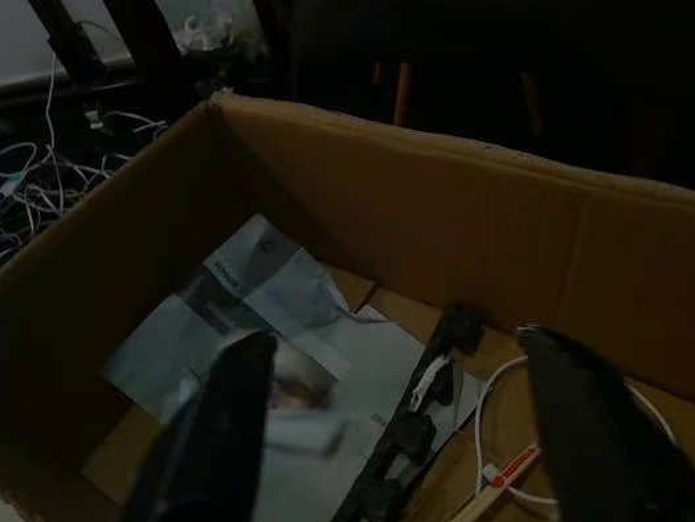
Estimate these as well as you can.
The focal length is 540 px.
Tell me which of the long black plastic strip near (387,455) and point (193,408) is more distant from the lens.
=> the long black plastic strip near (387,455)
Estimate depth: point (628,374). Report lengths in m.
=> 0.28 m
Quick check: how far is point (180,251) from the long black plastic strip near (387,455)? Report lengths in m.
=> 0.18 m
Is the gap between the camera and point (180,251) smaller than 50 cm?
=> yep
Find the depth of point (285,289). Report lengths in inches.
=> 14 in
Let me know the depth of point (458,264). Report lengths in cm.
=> 30 cm
